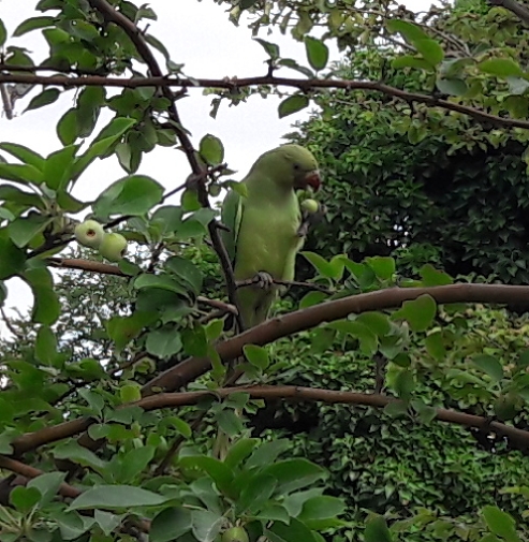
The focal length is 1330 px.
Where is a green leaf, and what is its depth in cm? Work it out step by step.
Pixel: (117, 498)
Endpoints: (73, 500), (171, 497)
Size in the image = sqrt((171 - 73)^2 + (500 - 497)^2) = 98 px
Real size ≈ 8.3 cm
Depth = focal length * real size / size in the image = 1330 * 8.3 / 98 = 112.6 cm
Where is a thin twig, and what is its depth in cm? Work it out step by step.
Pixel: (287, 284)
Endpoints: (236, 281), (335, 290)
Size in the image = sqrt((335 - 236)^2 + (290 - 281)^2) = 99 px
Real size ≈ 10.6 cm
Depth = focal length * real size / size in the image = 1330 * 10.6 / 99 = 142.4 cm
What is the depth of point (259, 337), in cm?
129.1
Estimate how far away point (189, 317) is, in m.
1.251
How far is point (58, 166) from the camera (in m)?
1.151
